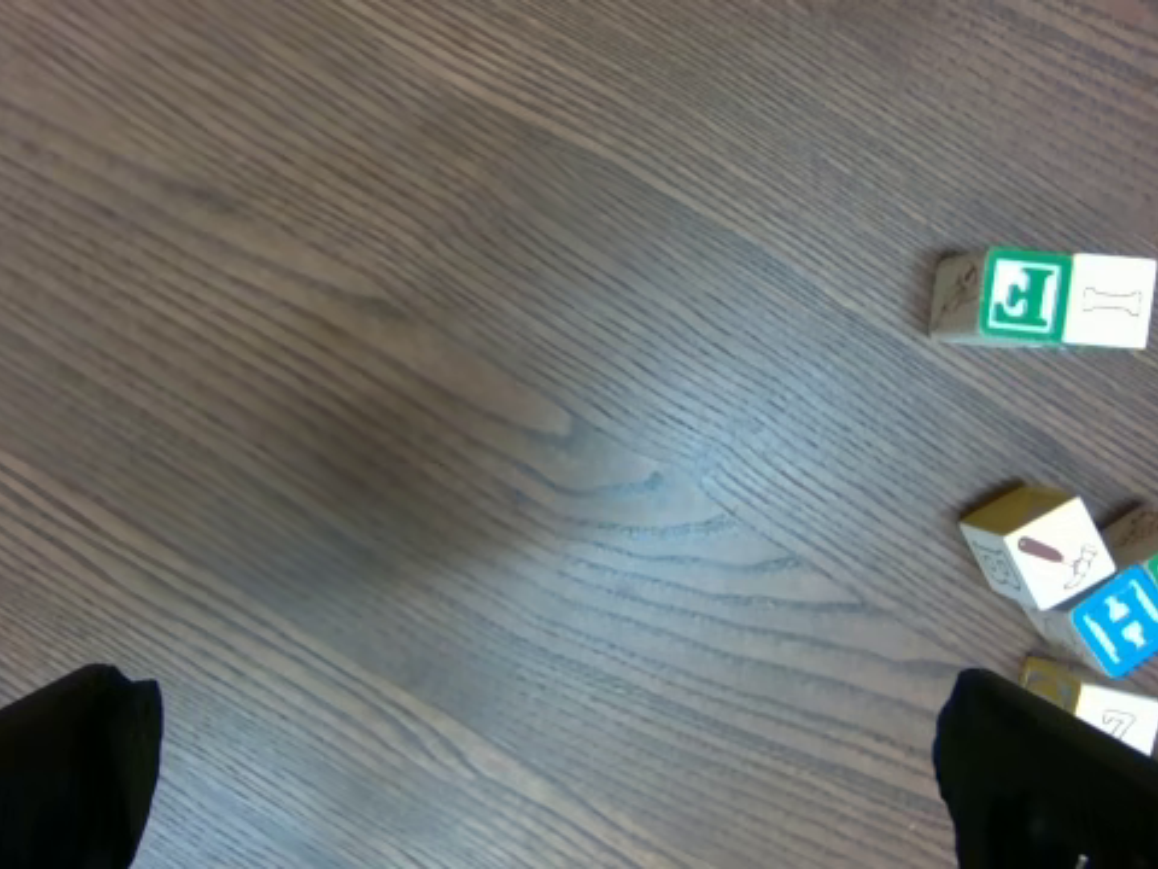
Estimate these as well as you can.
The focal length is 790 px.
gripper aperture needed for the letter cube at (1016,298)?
It's about 30 millimeters across.

